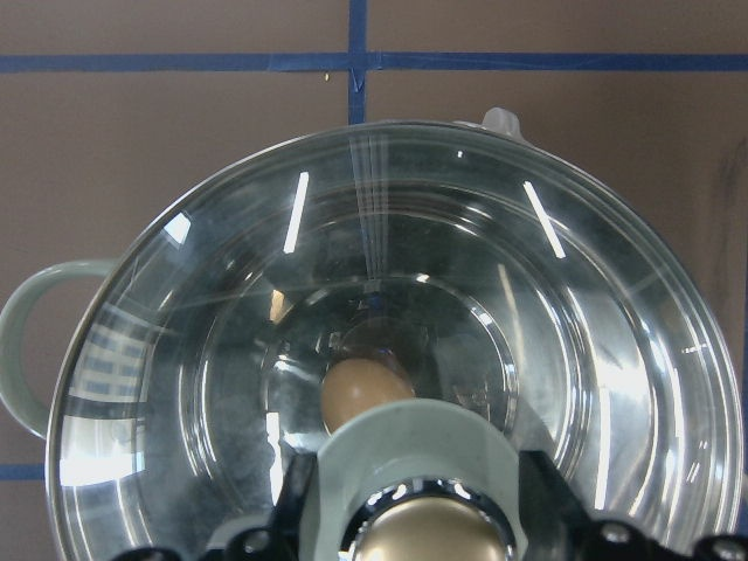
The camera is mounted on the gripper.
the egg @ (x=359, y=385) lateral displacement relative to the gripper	2.1 cm to the left
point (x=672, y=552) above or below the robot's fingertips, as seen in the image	below
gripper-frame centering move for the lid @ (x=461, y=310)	3.2 cm to the right, 3.2 cm up
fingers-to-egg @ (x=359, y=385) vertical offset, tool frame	0.1 cm up
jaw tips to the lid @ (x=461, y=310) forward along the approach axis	12.7 cm
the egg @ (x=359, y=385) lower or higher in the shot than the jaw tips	higher
